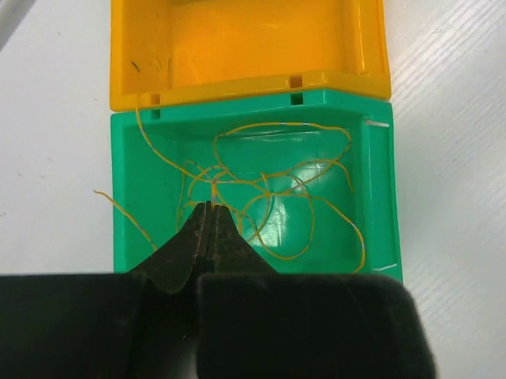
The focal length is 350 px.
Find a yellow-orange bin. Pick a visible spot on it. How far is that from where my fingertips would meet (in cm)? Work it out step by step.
Where the fingertips would meet: at (213, 210), depth ≈ 14.9 cm
Yellow-orange bin: at (247, 36), depth ≈ 27.9 cm
Forward = object depth − fingertip depth = 27.9 − 14.9 = 13.0 cm
Right of the fingertips ≈ 2.3 cm
Down from the fingertips ≈ -12.7 cm
Distance = √(forward² + right² + down²) = √(13.0² + 2.3² + (-12.7)²) = 18.3 cm
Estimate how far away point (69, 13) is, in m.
0.339
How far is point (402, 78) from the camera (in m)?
0.247
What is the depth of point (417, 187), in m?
0.241
